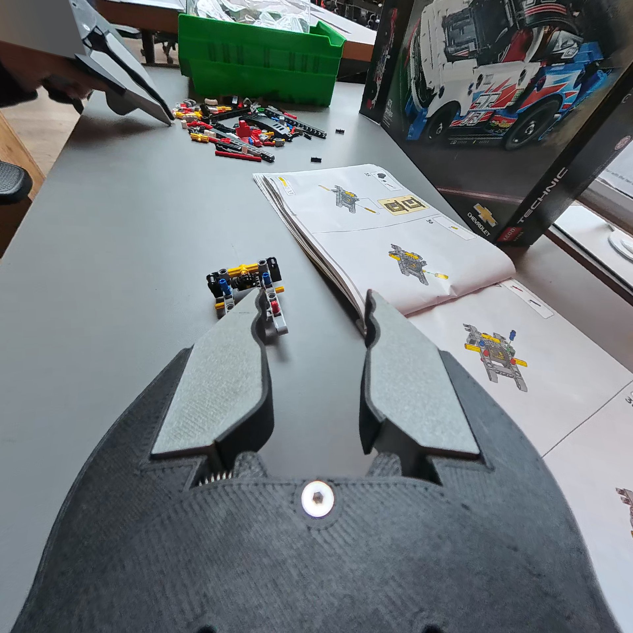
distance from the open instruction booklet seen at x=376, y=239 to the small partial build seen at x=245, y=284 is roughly 16 cm
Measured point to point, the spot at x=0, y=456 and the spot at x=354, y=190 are 39 cm apart.
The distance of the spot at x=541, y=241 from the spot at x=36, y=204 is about 57 cm.
